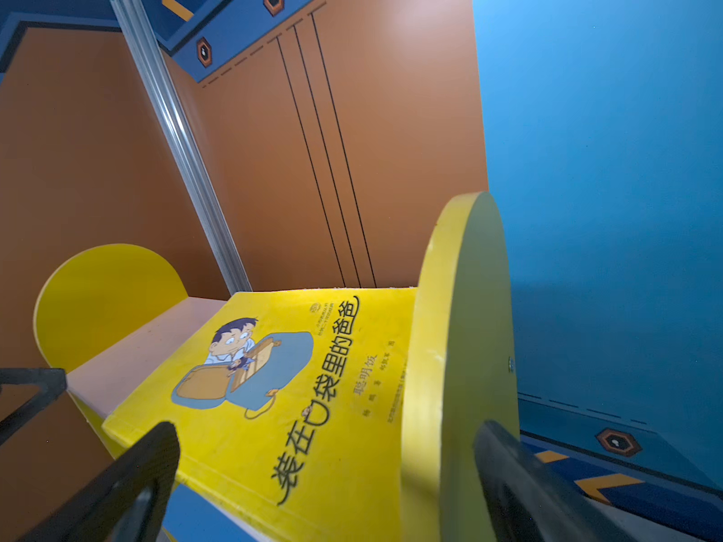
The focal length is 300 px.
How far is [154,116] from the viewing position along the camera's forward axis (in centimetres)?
61.2

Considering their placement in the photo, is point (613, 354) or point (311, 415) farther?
point (613, 354)

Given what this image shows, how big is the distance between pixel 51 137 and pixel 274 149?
0.391m

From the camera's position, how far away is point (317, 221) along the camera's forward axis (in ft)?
1.891

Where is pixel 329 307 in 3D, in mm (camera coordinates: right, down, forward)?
(-25, 25, 223)

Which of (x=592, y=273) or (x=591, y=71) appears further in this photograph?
(x=592, y=273)

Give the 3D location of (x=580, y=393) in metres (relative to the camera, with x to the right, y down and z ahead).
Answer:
(0.304, 0.161, 0.474)

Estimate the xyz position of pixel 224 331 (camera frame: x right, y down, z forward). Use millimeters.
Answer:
(-114, 47, 242)

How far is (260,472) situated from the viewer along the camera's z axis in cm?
13.6

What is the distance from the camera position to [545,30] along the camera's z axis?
31.9 centimetres

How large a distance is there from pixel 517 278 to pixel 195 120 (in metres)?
0.676

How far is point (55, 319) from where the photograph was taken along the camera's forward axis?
0.358 meters

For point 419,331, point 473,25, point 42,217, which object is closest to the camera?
point 419,331

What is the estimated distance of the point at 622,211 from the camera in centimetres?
35.7

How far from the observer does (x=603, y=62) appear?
0.312 m

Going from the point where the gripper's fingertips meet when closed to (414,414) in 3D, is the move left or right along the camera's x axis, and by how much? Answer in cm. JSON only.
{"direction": "right", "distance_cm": 2.7}

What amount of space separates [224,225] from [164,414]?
2.041 ft

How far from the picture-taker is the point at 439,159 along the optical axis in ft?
1.379

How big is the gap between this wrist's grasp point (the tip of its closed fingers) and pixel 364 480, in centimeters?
4.3

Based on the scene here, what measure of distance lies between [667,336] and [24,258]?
3.014ft

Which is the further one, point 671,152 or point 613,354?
point 613,354

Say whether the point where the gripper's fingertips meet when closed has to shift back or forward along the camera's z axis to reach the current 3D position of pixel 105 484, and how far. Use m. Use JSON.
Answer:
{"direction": "back", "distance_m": 0.031}

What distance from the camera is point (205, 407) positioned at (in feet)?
0.579

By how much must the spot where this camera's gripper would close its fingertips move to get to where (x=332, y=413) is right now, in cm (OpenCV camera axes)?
(-0.2, 1.8, 5.7)

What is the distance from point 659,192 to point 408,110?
0.274 metres

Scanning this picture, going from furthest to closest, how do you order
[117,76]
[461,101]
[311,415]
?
[117,76]
[461,101]
[311,415]
